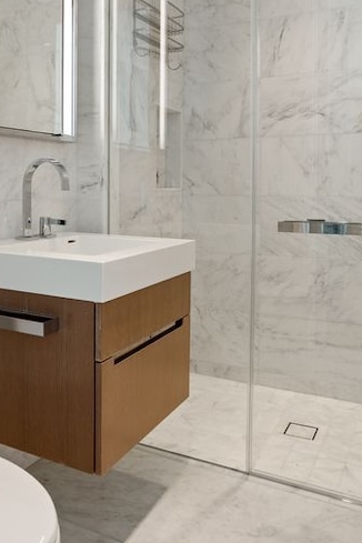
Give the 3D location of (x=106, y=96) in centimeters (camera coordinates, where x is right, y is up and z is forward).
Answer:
(-31, 74, 221)

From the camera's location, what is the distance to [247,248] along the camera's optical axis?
7.09ft

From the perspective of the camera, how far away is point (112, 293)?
58.1 inches

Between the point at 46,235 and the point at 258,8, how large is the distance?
3.84 ft

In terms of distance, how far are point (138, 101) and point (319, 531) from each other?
1.63m

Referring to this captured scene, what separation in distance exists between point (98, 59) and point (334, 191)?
1.08 meters

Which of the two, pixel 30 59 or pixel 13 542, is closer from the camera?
pixel 13 542

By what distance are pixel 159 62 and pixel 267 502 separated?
1.65 meters

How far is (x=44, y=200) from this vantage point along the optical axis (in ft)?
6.82

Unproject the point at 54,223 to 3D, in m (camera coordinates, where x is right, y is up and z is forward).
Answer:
(-0.47, 0.18, 2.03)

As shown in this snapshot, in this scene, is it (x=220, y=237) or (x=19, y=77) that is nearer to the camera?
(x=19, y=77)

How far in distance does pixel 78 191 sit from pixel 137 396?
3.18 ft

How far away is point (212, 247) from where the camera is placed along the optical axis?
2219mm

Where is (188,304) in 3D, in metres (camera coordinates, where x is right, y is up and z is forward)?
(0.02, -0.11, 1.97)

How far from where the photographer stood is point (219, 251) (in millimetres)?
2214

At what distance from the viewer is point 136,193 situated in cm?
227

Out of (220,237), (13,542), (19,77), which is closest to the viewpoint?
(13,542)

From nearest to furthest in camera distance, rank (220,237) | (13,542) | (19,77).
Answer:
(13,542)
(19,77)
(220,237)

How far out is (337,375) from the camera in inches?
85.4

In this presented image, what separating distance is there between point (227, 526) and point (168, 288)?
74 centimetres

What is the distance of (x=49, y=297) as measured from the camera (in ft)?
5.01

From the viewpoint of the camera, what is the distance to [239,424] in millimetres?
2267
